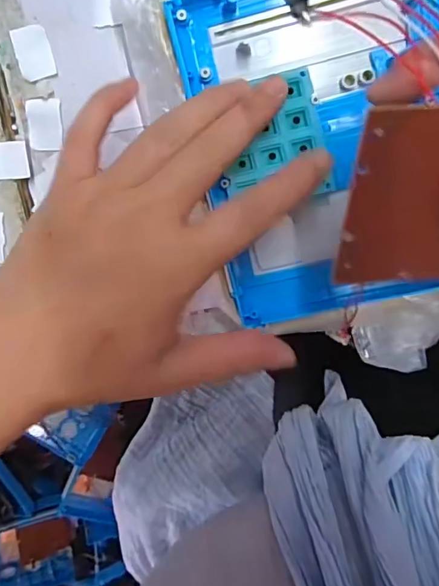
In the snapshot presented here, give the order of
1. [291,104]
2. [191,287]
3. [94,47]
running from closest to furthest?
1. [191,287]
2. [291,104]
3. [94,47]

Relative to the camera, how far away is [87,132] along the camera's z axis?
0.200m

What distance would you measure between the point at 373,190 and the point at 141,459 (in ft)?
1.051

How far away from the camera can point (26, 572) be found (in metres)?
0.775

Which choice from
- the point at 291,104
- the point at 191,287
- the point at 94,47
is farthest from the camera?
the point at 94,47

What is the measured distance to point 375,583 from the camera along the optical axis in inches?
7.59

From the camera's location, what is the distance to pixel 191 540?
0.253 meters

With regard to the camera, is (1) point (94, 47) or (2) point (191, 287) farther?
(1) point (94, 47)

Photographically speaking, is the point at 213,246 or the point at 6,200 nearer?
the point at 213,246

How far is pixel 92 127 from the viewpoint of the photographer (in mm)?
200

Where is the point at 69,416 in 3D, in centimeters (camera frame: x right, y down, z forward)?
(-19.6, 15.3, 65.0)

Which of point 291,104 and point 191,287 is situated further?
point 291,104

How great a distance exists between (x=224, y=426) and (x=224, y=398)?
1.13 inches

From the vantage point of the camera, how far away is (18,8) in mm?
239

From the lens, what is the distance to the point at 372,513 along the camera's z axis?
214 millimetres

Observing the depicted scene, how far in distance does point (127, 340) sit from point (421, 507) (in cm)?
13.8

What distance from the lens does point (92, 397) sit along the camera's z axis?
205 millimetres

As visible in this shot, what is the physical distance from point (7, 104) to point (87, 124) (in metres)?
0.091

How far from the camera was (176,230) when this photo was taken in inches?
7.57

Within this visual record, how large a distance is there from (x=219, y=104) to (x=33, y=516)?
2.217 ft

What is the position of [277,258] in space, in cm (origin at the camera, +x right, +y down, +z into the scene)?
(2.9, -2.0, 25.4)

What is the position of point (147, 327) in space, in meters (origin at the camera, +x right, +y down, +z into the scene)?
(-0.029, 0.012, 0.191)

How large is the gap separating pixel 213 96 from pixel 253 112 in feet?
0.064
